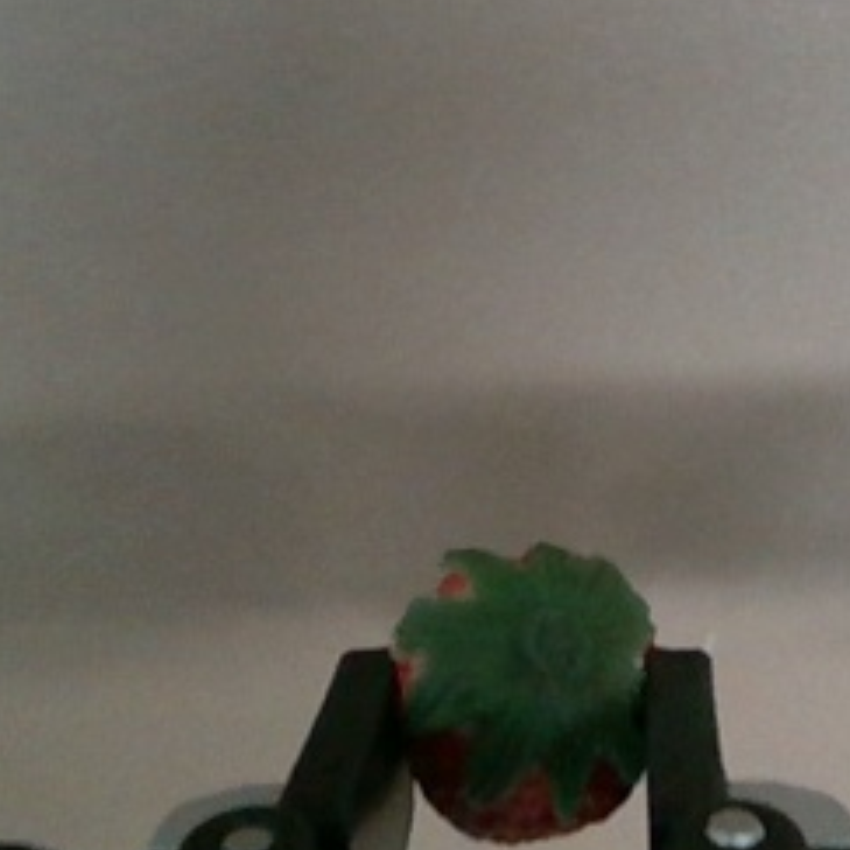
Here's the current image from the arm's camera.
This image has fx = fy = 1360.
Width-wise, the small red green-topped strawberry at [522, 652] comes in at 2.5 centimetres.
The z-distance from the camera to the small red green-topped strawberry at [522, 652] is 14.2 centimetres.
